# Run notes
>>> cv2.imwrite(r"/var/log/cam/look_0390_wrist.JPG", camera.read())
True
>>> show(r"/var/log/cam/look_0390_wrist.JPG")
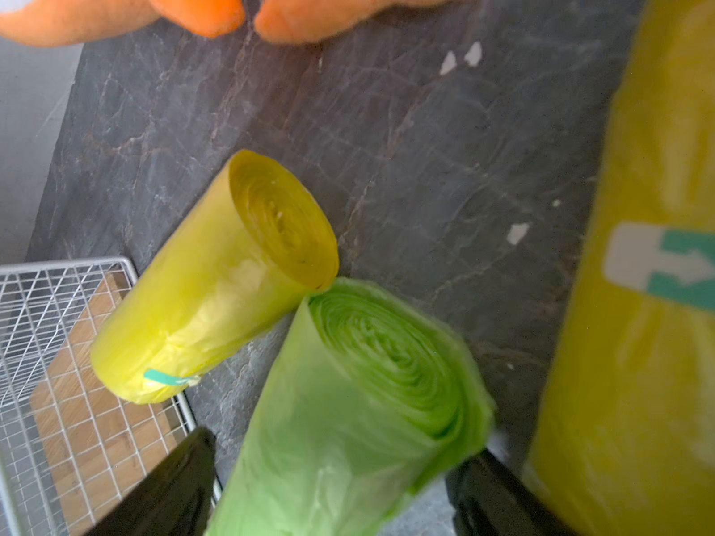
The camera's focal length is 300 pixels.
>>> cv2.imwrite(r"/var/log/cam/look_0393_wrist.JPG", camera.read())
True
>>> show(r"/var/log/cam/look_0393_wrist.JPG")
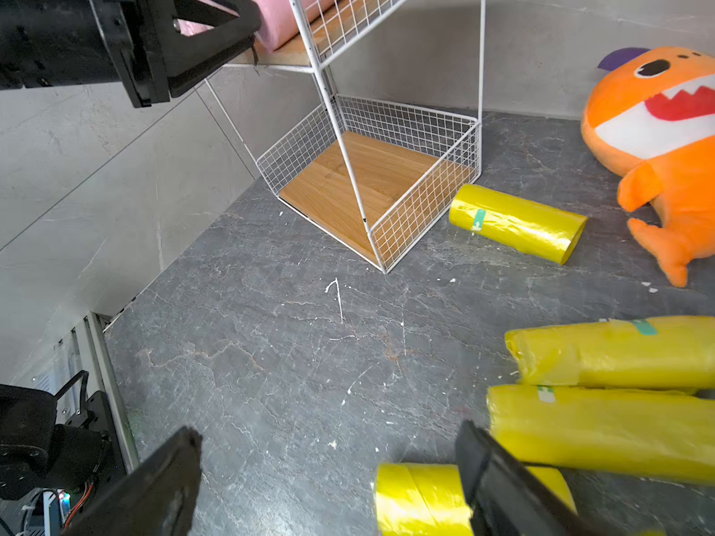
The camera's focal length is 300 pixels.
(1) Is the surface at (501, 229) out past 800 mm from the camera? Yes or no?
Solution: No
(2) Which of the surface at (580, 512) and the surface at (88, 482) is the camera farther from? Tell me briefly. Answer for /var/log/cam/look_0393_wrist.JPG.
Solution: Probably the surface at (88, 482).
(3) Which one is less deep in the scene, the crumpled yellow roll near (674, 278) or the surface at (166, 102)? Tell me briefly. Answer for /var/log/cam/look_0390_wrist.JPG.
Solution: It's the crumpled yellow roll near (674, 278).
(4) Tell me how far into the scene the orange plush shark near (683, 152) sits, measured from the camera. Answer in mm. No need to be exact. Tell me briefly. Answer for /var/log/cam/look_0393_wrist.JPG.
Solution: Close to 298 mm.
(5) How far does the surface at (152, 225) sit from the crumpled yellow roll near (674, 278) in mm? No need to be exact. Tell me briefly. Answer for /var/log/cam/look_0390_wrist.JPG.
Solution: It comes to 223 mm.
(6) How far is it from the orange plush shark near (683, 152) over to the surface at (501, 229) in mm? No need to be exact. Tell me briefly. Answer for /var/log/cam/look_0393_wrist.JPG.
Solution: roughly 157 mm
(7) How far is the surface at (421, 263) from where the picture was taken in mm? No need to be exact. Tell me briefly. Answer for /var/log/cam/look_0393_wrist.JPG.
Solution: It's 395 mm away.
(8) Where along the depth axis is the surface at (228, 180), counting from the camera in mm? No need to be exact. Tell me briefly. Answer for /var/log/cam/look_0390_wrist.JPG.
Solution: Maybe 88 mm.
